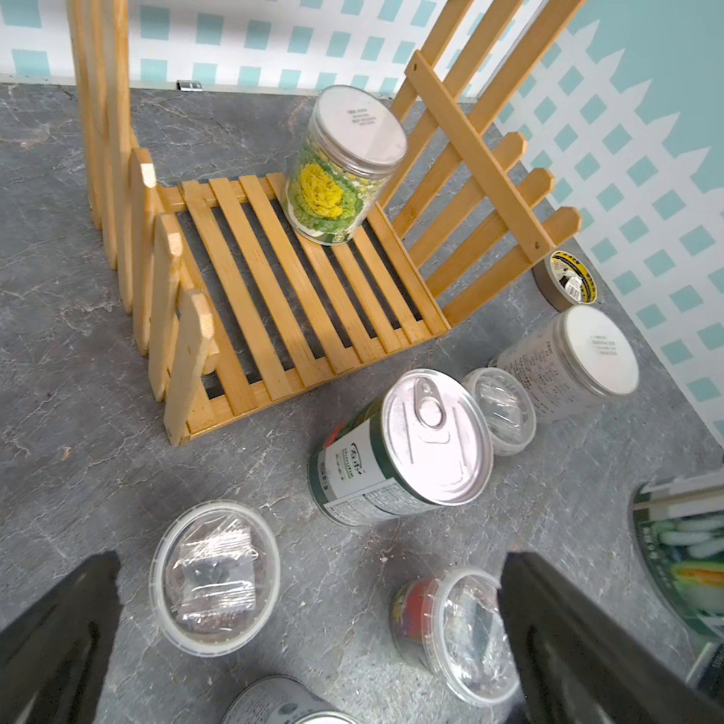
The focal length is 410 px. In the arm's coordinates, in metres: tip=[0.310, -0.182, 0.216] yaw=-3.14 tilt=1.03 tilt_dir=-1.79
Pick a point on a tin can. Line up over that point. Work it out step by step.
Tin can: pixel (406, 461)
Spot straight below the gripper: (214, 589)
Gap right in the picture: about 0.088 m
Gap up in the picture: about 0.057 m
Picture right, in the arm's axes = (cos(yaw), sin(yaw)) = (cos(-3.14), sin(-3.14)) = (-1.000, -0.002)
Picture up, in the arm's axes = (-sin(yaw), cos(yaw)) = (0.002, -1.000)
Move = gap right * picture right + gap up * picture up = 0.088 * (-1.000, -0.002) + 0.057 * (0.002, -1.000) = (-0.088, -0.057) m
New position = tip + move = (0.310, -0.182) + (-0.088, -0.057) = (0.222, -0.239) m
Length of the move = sqrt((-0.088)^2 + (-0.057)^2) = 0.105 m
Lined up already (within 0.02 m)? 0.105 >= 0.02, so no
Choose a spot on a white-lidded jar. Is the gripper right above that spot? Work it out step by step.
White-lidded jar: pixel (575, 363)
Spot straight below the gripper: (214, 589)
Gap right in the picture: about 0.283 m
Gap up in the picture: about 0.158 m
Picture right, in the arm's axes = (cos(yaw), sin(yaw)) = (cos(-3.14), sin(-3.14)) = (-1.000, -0.002)
Picture up, in the arm's axes = (-sin(yaw), cos(yaw)) = (0.002, -1.000)
Move = gap right * picture right + gap up * picture up = 0.283 * (-1.000, -0.002) + 0.158 * (0.002, -1.000) = (-0.283, -0.159) m
New position = tip + move = (0.310, -0.182) + (-0.283, -0.159) = (0.027, -0.341) m
Length of the move = sqrt((-0.283)^2 + (-0.159)^2) = 0.325 m
Lined up (within 0.02 m)? 0.325 >= 0.02, so no
